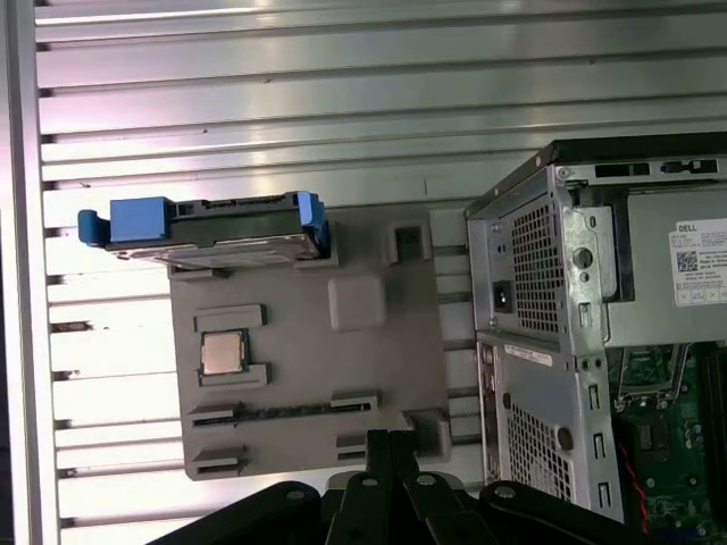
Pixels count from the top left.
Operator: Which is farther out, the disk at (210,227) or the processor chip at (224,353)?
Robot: processor chip
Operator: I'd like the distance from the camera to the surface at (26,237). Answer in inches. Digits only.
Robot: 14.8
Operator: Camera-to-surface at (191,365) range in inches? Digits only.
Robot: 14.3
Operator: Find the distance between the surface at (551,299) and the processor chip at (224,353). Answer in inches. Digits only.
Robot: 9.7
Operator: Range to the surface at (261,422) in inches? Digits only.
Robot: 14.3
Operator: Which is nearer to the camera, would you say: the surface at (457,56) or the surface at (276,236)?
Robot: surface at (276,236)
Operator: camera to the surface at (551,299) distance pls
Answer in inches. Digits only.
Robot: 9.5
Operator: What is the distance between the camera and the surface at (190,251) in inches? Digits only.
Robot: 9.4
